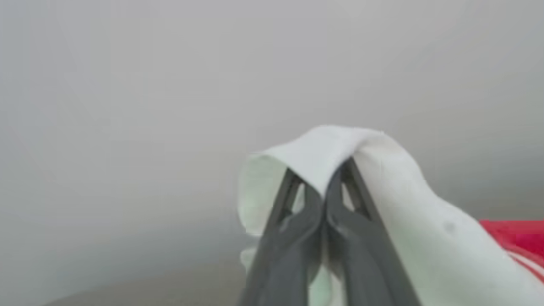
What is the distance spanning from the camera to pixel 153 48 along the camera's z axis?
483mm

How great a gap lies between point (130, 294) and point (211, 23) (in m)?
0.343

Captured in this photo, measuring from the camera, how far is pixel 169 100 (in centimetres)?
53.9

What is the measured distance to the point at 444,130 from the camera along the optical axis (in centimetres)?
71.1

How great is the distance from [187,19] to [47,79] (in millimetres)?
170

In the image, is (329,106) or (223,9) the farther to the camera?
(329,106)

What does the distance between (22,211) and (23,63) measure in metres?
0.247

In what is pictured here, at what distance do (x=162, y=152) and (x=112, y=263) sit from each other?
255 millimetres

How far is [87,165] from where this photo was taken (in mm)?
590

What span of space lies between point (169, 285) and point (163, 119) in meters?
0.206

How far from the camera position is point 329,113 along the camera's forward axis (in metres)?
0.616

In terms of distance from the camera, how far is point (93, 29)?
0.453 metres

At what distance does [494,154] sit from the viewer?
79.7cm

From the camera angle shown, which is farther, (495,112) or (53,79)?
(495,112)

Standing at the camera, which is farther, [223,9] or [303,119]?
[303,119]

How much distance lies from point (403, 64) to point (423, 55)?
0.033 meters

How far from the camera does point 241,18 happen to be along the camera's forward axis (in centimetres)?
47.6

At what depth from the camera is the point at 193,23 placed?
0.469 meters

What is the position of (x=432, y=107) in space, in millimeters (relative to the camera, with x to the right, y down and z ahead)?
(264, -73, 662)

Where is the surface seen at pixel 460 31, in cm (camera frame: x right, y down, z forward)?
(27.3, -17.5, 56.1)

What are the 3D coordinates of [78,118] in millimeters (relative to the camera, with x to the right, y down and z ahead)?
(-234, -44, 533)
